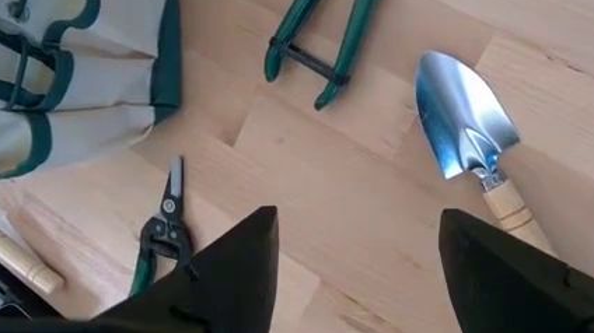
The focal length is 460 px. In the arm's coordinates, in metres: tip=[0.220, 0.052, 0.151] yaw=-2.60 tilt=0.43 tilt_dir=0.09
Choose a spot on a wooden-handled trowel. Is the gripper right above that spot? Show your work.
Wooden-handled trowel: at (468, 126)
Spot straight below the gripper: (448, 139)
Gap right in the picture ≈ 0.010 m
Gap up in the picture ≈ 0.007 m
Picture right, in the arm's axes = (cos(yaw), sin(yaw)) = (cos(-2.60), sin(-2.60)) = (-0.857, -0.516)
Picture up, in the arm's axes = (-sin(yaw), cos(yaw)) = (0.516, -0.857)
Move = gap right · picture right + gap up · picture up = 0.010 · (-0.857, -0.516) + 0.007 · (0.516, -0.857) = (-0.005, -0.011) m
Goal = tip + move = (0.220, 0.052) + (-0.005, -0.011) = (0.215, 0.041) m
Distance to move = √((-0.005)² + (-0.011)²) = 0.012 m
Lined up (within 0.02 m)? 0.012 < 0.02, so yes
